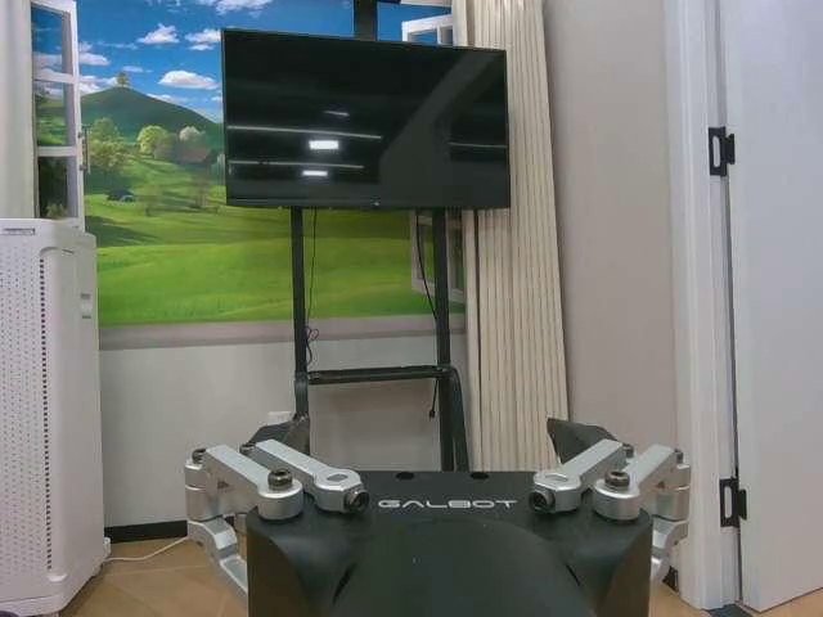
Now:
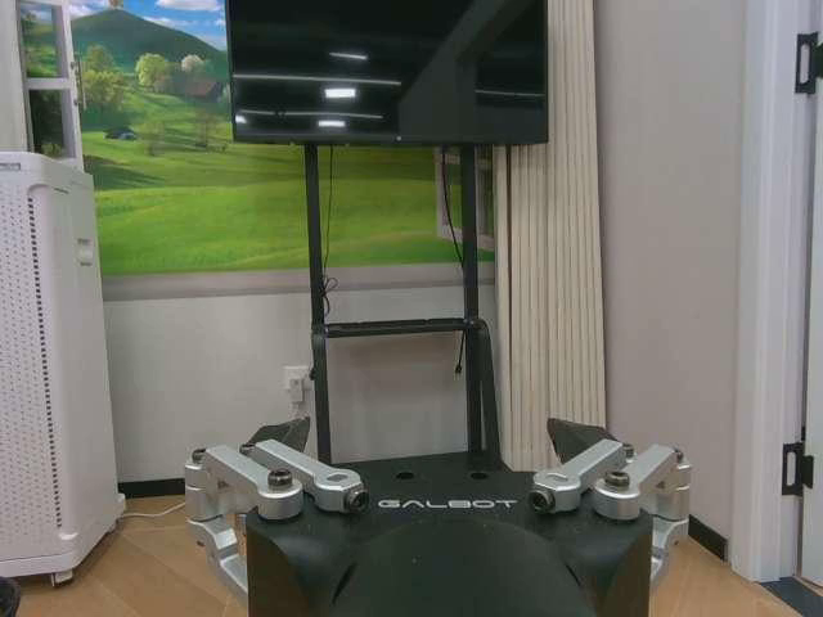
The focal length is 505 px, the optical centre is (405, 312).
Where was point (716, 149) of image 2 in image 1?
[652, 218]
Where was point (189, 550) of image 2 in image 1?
[174, 592]
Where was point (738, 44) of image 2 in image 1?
[664, 132]
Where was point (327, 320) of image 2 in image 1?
[309, 368]
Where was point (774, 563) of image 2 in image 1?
[718, 591]
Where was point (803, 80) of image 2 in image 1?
[716, 164]
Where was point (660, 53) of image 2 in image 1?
[604, 133]
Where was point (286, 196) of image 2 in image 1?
[273, 252]
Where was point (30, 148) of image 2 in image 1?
[36, 209]
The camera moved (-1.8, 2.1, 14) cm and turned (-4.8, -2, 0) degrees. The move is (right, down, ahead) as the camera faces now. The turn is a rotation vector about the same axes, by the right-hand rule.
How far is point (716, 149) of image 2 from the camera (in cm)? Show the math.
Match in image 1: (652, 218)
Lens distortion: small
Without the rotation = (652, 218) rotated by (4.8, 2, 0) degrees = (679, 171)
Shift in x = 679 - 716 = -37 px
Pixels from centre = 679 - 405 = 274 px
Depth = (focal length · move right - pixels from centre · move ahead) / shift = (505 · (-1.8) - 274 · 14) / (-37) = (-909 - 3836) / (-37) = -4745 / (-37) = 128.2 cm
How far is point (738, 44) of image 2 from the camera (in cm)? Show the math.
Match in image 1: (664, 132)
Lens distortion: small
Without the rotation = (664, 132) rotated by (4.8, 2, 0) degrees = (696, 79)
Shift in x = 696 - 738 = -42 px
Pixels from centre = 696 - 405 = 291 px
Depth = (focal length · move right - pixels from centre · move ahead) / shift = (505 · (-1.8) - 291 · 14) / (-42) = (-909 - 4074) / (-42) = -4983 / (-42) = 118.6 cm
